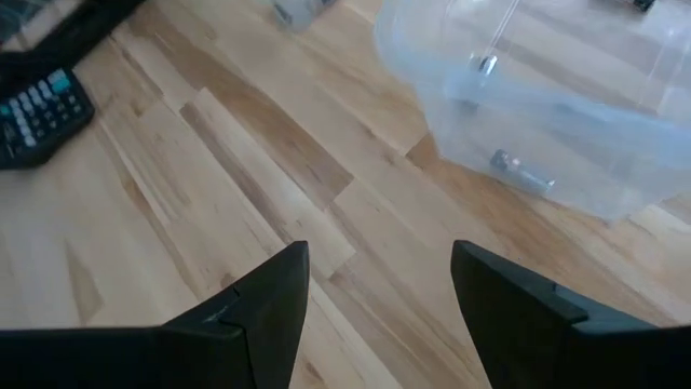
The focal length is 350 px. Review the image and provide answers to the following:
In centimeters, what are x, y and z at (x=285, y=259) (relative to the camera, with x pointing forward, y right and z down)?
(9.0, -1.7, 1.6)

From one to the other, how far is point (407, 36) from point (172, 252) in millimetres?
308

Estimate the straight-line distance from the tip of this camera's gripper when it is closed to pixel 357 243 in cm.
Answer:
19.5

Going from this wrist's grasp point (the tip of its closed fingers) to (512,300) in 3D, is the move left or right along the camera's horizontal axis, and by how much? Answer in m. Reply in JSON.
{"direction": "right", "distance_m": 0.023}

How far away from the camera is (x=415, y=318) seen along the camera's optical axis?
270mm

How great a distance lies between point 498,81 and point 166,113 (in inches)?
15.63

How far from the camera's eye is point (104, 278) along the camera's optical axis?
36.7 centimetres

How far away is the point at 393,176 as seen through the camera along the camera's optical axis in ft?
1.03

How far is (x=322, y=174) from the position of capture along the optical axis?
335 mm

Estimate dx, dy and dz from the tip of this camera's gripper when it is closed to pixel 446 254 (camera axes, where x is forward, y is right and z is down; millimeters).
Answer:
(170, 65, 28)

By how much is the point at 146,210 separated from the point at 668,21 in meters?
0.52

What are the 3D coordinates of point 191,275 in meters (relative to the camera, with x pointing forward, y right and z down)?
(0.339, -0.155, 0.076)

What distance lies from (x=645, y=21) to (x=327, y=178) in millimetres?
303

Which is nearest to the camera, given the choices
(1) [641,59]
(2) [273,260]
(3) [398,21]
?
(2) [273,260]

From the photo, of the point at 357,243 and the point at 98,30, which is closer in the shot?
the point at 357,243

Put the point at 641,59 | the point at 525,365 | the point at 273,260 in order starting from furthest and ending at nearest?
the point at 641,59
the point at 273,260
the point at 525,365

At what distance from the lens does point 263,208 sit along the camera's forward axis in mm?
340

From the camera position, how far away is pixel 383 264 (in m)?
0.29

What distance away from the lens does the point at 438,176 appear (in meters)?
0.30

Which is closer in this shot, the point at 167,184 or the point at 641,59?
the point at 641,59

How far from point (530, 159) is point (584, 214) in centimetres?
5.7

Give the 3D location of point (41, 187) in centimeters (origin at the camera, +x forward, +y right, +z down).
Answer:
(44.3, -39.6, -1.2)

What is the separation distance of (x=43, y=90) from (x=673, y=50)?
71.3cm

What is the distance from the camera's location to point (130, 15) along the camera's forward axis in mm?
513

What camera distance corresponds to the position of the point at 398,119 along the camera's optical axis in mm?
330

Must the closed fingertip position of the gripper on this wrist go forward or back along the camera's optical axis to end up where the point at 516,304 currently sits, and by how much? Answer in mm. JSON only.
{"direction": "back", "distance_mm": 38}

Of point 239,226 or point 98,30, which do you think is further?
point 98,30
